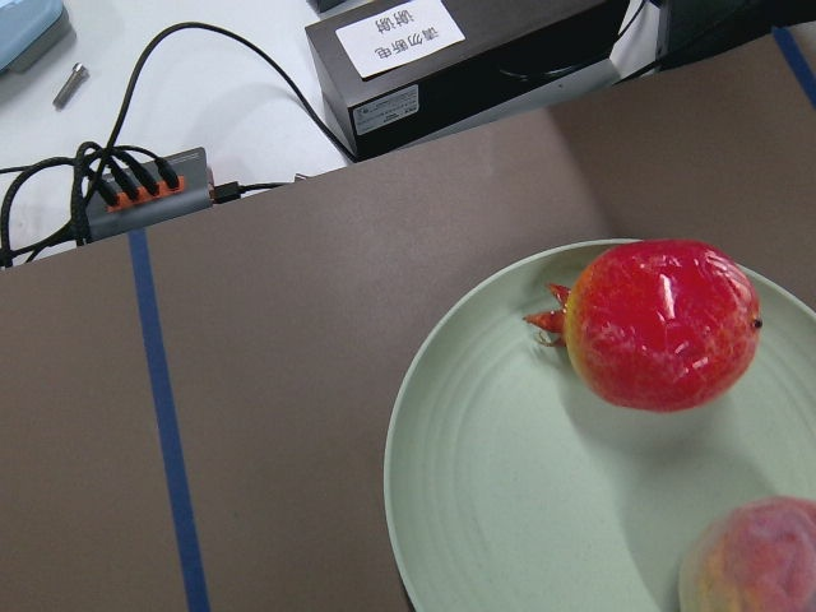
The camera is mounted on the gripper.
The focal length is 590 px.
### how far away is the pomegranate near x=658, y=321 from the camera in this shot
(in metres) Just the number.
0.242

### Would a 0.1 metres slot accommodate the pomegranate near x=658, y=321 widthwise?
yes

